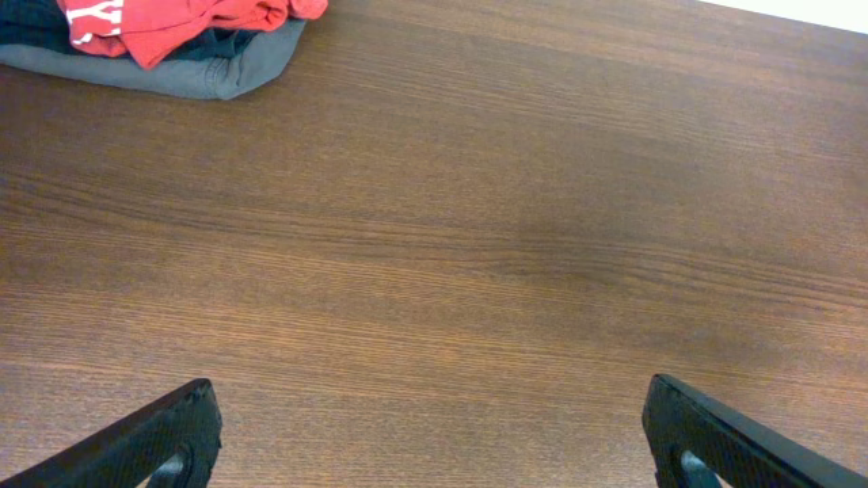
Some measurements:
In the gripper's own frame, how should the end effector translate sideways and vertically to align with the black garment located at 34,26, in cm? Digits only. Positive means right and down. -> -31.3, -7.5
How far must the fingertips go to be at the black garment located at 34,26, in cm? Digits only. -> 44.6
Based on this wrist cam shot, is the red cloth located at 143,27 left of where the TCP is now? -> Yes.
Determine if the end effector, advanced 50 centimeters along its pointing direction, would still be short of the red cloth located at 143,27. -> No.
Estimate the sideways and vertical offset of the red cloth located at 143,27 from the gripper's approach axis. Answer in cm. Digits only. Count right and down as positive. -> -22.0, -7.5
